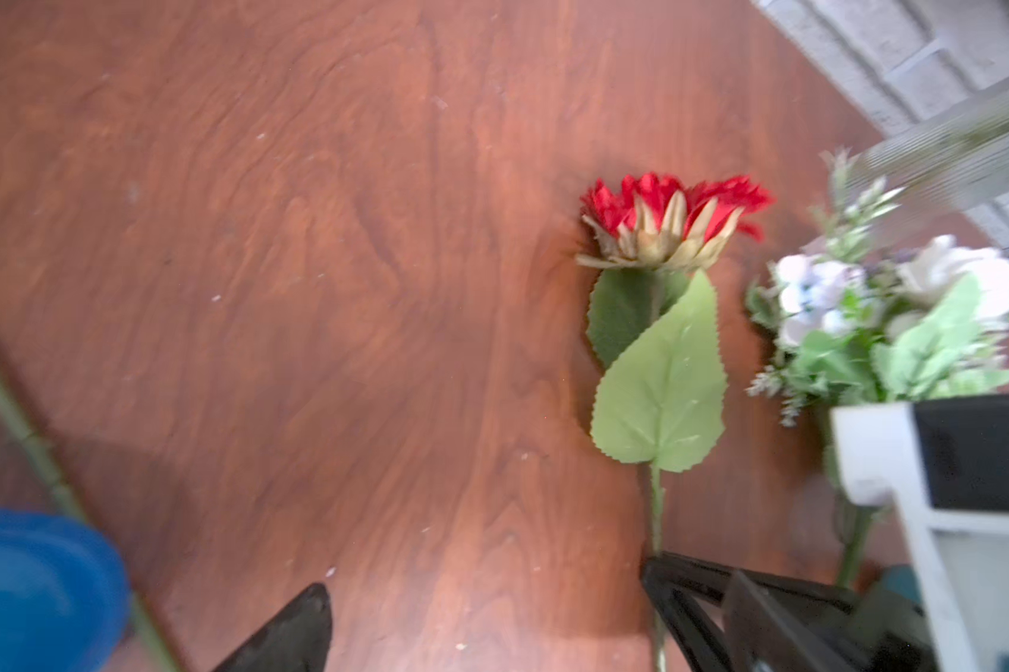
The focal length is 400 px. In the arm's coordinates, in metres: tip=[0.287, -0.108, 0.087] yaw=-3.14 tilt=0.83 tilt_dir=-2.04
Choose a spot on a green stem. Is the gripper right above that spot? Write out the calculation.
Green stem: at (149, 642)
Going straight down, the gripper lands at: (440, 554)
Gap right in the picture ≈ -0.087 m
Gap up in the picture ≈ -0.017 m
Picture right, in the arm's axes = (cos(yaw), sin(yaw)) = (cos(-3.14), sin(-3.14)) = (-1.000, -0.002)
Picture up, in the arm's axes = (-sin(yaw), cos(yaw)) = (0.002, -1.000)
Move = gap right * picture right + gap up * picture up = -0.087 * (-1.000, -0.002) + (-0.017) * (0.002, -1.000) = (0.087, 0.017) m
Goal = tip + move = (0.287, -0.108) + (0.087, 0.017) = (0.374, -0.091) m
Distance to move = sqrt(0.087^2 + 0.017^2) = 0.089 m
Lined up (within 0.02 m)? 0.089 >= 0.02, so no
